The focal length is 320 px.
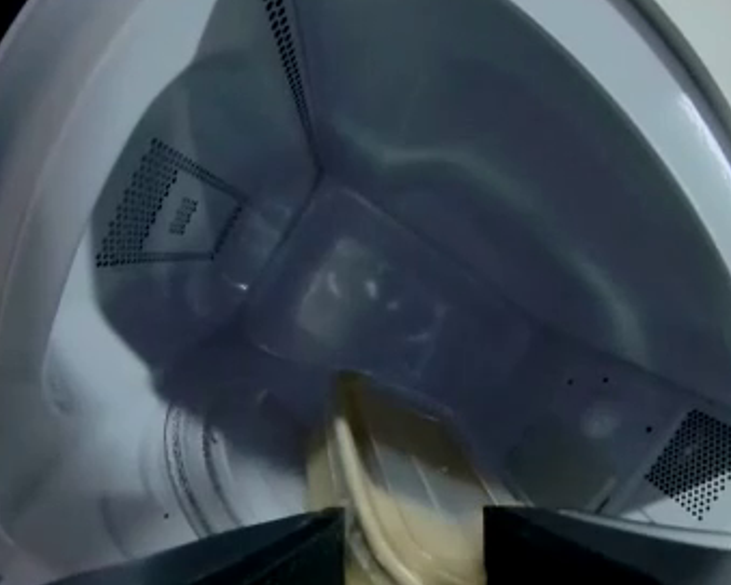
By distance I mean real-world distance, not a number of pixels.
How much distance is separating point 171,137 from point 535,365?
0.341 metres

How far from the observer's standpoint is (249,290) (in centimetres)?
29.7

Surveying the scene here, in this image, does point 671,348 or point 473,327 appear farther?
point 473,327

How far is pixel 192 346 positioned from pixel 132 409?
3.13 inches

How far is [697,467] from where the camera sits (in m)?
0.111

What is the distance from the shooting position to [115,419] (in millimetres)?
121

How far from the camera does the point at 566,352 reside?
273 millimetres

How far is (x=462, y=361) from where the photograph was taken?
33.7cm

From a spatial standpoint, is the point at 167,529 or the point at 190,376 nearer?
the point at 167,529

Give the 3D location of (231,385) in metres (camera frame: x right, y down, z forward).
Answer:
(-0.091, 0.060, 0.208)

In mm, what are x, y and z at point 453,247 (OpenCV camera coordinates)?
(82, -44, 302)

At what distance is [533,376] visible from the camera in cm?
29.7

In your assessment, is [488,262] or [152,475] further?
[488,262]

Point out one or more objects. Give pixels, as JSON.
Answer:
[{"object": "food container", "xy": [400, 475]}]

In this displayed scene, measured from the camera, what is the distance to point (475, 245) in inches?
10.16

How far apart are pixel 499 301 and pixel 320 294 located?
0.187m

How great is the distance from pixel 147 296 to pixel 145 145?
93mm

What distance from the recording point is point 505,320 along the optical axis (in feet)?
1.096
